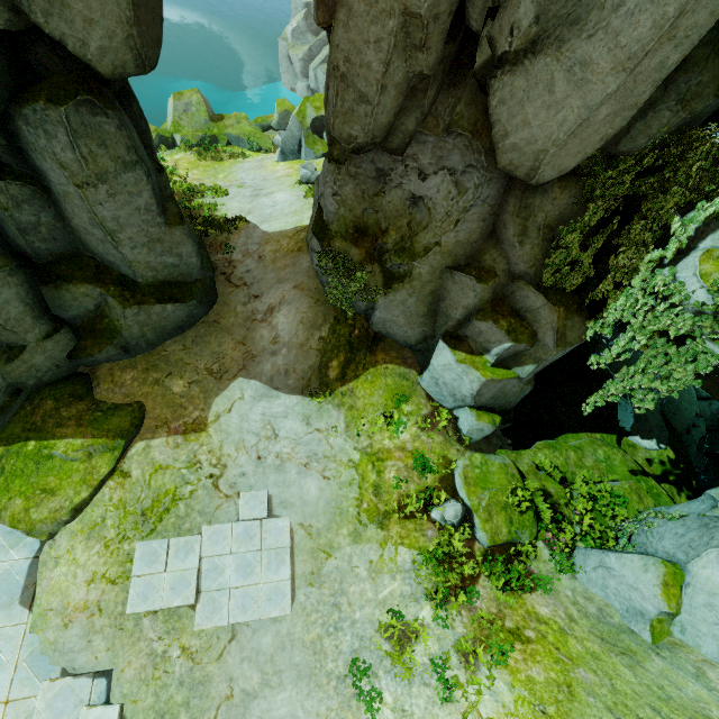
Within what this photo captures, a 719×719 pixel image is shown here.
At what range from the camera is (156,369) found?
39.8 ft

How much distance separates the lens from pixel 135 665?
857cm

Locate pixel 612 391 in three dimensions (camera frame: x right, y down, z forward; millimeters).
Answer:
(6161, 779, 8742)

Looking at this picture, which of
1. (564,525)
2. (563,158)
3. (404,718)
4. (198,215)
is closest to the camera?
(563,158)

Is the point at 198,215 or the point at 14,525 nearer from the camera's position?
the point at 14,525

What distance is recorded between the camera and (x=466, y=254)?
9.96 meters

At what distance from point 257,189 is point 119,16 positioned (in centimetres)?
1149

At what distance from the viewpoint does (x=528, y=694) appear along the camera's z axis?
798cm

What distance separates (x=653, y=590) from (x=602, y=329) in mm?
5999

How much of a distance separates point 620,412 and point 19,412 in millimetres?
21305

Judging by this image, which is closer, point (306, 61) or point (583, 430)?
point (583, 430)

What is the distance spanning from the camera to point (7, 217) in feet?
30.7

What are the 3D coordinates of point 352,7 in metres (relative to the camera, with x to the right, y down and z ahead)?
(-0.13, -6.21, 6.34)

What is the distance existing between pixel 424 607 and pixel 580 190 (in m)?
11.5

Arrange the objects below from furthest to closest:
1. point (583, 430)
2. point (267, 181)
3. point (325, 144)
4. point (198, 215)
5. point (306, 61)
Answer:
point (306, 61) → point (325, 144) → point (267, 181) → point (198, 215) → point (583, 430)

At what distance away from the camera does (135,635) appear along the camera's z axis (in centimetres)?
880

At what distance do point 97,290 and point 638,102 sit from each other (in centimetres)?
1408

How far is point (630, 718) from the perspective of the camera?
693 cm

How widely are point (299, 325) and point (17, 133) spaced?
8.25 metres

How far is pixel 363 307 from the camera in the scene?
1123 cm

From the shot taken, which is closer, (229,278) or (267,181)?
(229,278)

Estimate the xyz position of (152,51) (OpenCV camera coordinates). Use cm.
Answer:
(-455, -678, 790)

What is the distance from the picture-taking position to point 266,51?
61.6 metres
